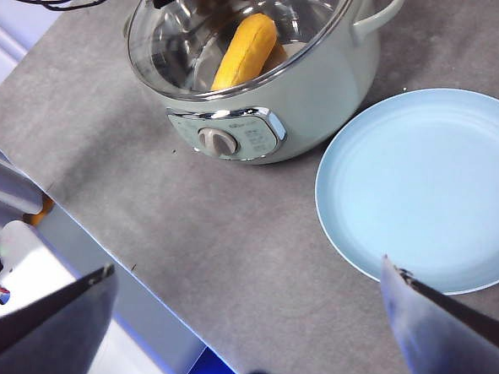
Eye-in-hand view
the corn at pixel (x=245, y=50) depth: 16 inches
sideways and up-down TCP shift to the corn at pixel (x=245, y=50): Left: 0 inches, then up: 3 inches
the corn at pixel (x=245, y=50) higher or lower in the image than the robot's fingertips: Higher
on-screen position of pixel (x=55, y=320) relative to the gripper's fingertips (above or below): Below
